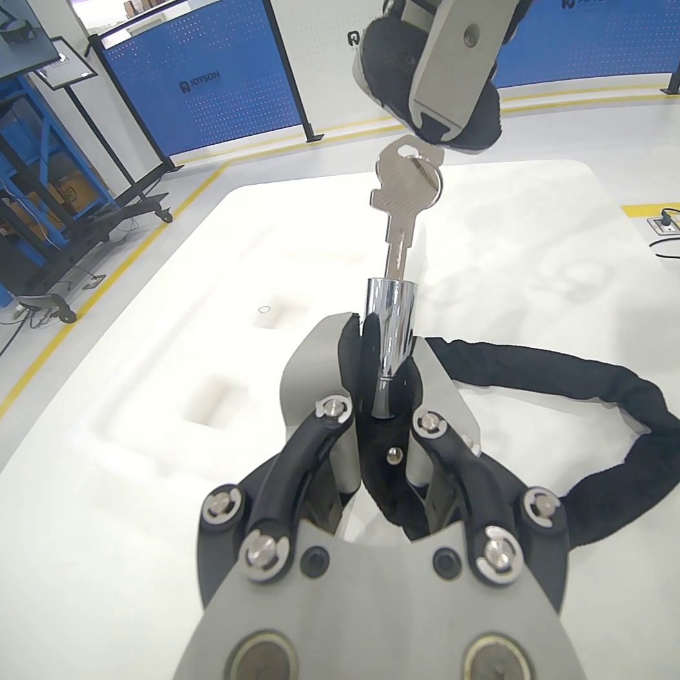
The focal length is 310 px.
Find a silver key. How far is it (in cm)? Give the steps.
Location: (409, 180)
Opposite edges: (393, 278), (415, 137)
Size in the image = √((415 − 393)² + (278 − 137)²) = 143 px
Real size ≈ 4.9 cm
Depth = focal length × real size / size in the image = 310 × 4.9 / 143 = 10.6 cm
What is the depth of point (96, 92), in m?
2.309
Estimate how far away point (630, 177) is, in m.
1.484
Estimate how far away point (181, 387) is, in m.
0.234
